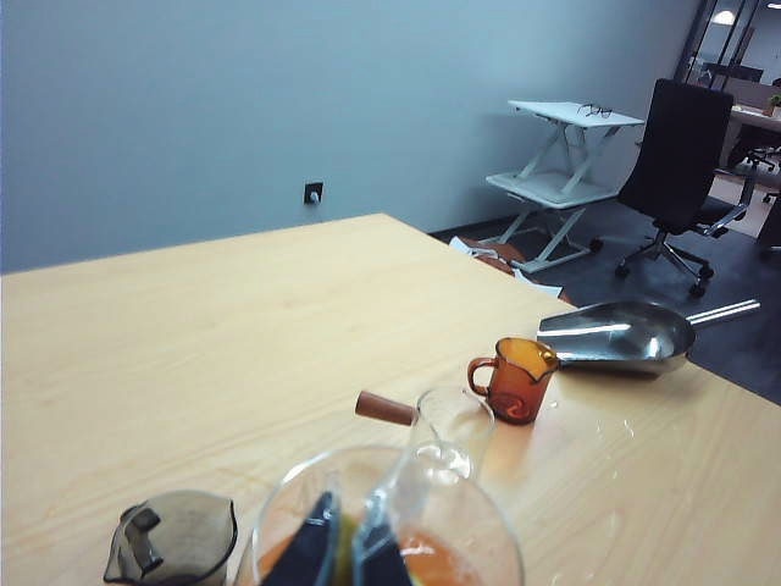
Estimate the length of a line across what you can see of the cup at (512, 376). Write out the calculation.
True span: about 6.8 cm
Endpoints: (473, 359), (545, 391)
Span in pixels = sqrt((545 - 473)^2 + (391 - 359)^2) = 79 px
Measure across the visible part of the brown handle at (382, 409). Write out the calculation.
True span: about 4.6 cm
Endpoints: (356, 401), (413, 419)
Span in pixels = sqrt((413 - 356)^2 + (419 - 401)^2) = 60 px
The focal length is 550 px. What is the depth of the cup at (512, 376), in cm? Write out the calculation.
Distance = focal length * true span / span in pixels = 550 * 6.8 / 79 = 47.3 cm
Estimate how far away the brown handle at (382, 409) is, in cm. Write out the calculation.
Distance = focal length * true span / span in pixels = 550 * 4.6 / 60 = 42.2 cm
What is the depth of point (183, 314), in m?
0.576
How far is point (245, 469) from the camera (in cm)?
40.4
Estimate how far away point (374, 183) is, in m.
2.464
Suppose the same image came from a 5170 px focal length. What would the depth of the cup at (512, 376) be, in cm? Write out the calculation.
Distance = focal length * true span / span in pixels = 5170 * 6.8 / 79 = 445.0 cm
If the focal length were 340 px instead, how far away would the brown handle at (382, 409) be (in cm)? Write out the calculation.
Distance = focal length * true span / span in pixels = 340 * 4.6 / 60 = 26.1 cm
